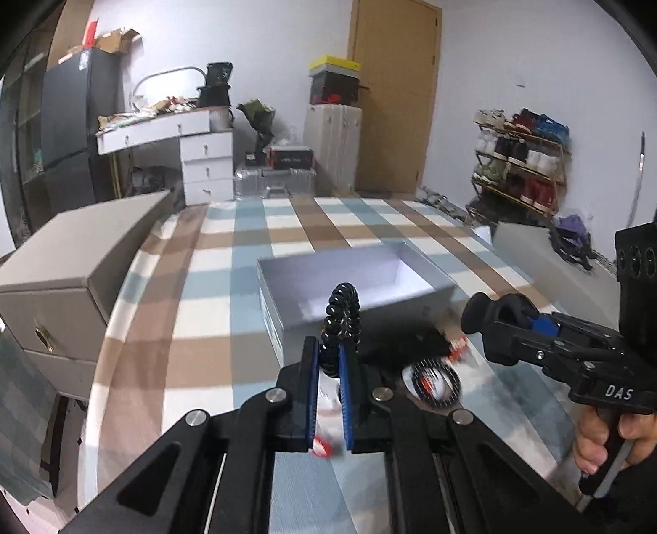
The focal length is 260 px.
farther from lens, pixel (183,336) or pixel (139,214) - Pixel (139,214)
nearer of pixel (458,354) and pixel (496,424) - Pixel (496,424)
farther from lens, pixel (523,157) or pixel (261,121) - Pixel (261,121)
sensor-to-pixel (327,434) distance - 16 centimetres
